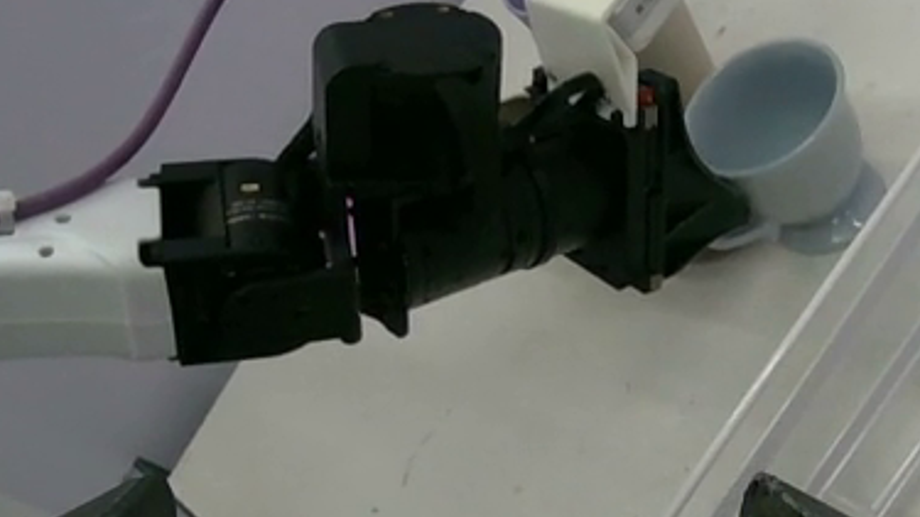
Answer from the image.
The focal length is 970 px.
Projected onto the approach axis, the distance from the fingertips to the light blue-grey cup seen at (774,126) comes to 34.9 centimeters.
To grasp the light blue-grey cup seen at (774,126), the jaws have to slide right.
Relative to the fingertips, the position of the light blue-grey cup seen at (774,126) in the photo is higher.
